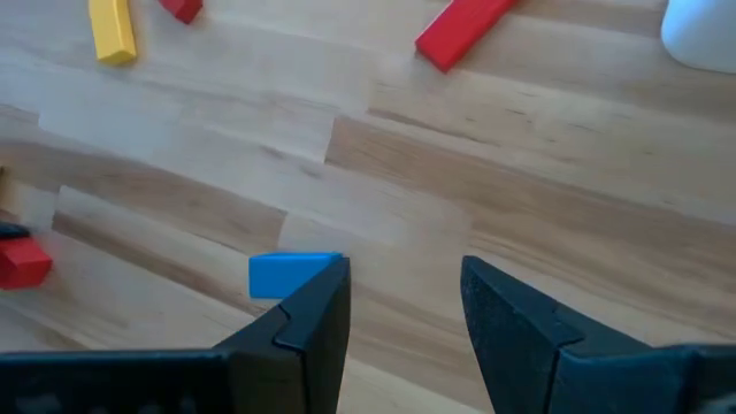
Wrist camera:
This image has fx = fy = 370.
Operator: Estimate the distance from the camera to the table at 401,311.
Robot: Along the camera's viewing axis, the table at 401,311 is 0.269 m out.
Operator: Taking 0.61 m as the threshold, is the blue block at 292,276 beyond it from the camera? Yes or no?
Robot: no
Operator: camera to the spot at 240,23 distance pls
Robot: The range from the camera to the spot at 240,23 is 0.307 m.
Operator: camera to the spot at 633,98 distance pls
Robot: The camera is separated from the spot at 633,98 by 0.238 m.
